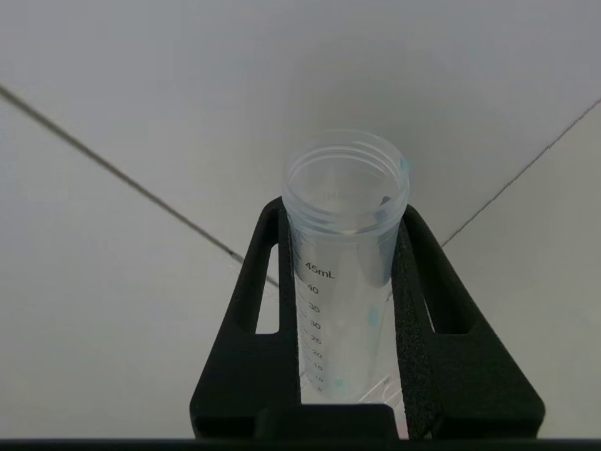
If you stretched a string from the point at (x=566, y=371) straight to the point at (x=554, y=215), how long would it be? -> 15.7 cm
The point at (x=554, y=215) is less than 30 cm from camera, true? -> no
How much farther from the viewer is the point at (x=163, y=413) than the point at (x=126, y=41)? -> 16.5 cm
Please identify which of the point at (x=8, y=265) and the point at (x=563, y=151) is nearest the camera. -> the point at (x=8, y=265)
